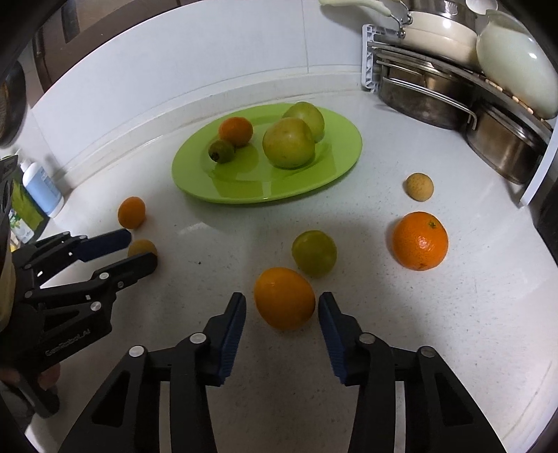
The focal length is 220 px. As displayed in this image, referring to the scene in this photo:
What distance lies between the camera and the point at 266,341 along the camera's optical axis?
12.1 centimetres

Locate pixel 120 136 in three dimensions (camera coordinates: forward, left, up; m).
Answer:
(0.300, 0.321, 0.205)

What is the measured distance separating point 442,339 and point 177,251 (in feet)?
0.710

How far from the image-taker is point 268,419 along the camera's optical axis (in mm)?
91

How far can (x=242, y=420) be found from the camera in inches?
3.61

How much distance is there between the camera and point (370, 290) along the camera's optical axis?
0.436 feet

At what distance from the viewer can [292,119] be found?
17.7 cm

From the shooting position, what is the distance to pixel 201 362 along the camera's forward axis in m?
0.066

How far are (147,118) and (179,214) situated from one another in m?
0.285

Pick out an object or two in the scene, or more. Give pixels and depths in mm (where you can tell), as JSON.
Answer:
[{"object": "small tan fruit", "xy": [420, 186], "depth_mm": 160}, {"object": "soap bottle", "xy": [42, 189]}, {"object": "round green fruit", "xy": [314, 253], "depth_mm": 129}]

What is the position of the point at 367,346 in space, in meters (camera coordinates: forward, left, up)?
(0.070, -0.032, -0.040)

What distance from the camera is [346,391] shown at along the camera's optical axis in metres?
0.097

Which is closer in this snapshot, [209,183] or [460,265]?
[460,265]

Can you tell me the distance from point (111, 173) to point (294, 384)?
1.418 ft

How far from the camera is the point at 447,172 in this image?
0.650ft

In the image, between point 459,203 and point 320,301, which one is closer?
point 320,301

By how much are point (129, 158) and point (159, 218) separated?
9.48 inches

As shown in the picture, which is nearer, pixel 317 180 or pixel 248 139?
pixel 317 180
